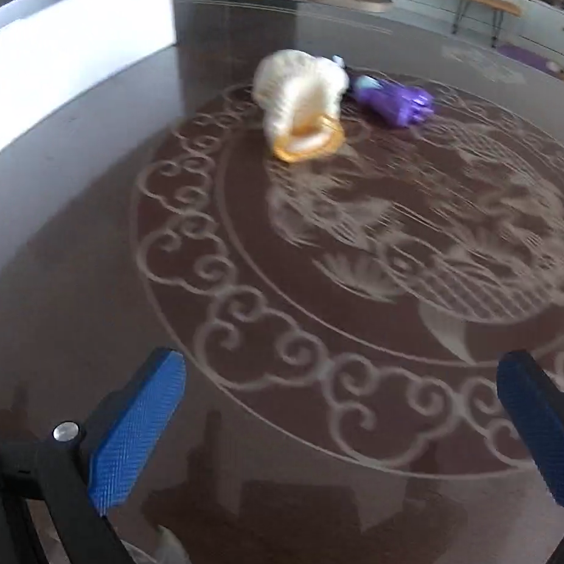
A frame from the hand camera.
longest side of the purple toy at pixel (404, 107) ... 7.1cm.
